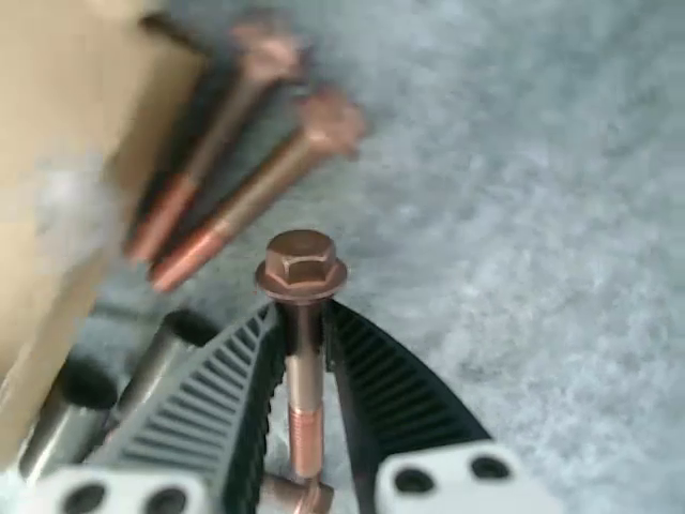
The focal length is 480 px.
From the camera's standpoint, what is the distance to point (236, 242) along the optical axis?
0.472 feet

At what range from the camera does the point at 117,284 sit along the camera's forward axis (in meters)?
0.151

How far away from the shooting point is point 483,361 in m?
0.148

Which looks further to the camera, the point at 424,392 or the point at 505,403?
the point at 505,403

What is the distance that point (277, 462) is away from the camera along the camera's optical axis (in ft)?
0.541

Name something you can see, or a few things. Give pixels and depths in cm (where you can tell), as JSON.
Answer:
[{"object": "box wall", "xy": [64, 161]}, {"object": "copper bolt", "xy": [301, 267], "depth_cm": 10.7}]

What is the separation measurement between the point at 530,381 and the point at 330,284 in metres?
0.080

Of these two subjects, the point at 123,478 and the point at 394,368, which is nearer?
the point at 123,478

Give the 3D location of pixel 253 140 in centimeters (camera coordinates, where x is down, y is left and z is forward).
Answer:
(-3.4, 2.5, 13.5)

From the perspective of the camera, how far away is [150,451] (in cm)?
7.9

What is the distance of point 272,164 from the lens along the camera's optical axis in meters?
0.129

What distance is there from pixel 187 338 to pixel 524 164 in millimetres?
108

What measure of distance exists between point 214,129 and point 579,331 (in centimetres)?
12.0

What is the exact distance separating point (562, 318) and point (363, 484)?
0.087 m

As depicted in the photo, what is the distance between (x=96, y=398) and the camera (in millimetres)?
157

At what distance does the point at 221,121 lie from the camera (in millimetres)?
129

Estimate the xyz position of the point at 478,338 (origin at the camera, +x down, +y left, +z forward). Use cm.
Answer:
(2.4, -4.1, 14.6)

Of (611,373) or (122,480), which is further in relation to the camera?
(611,373)
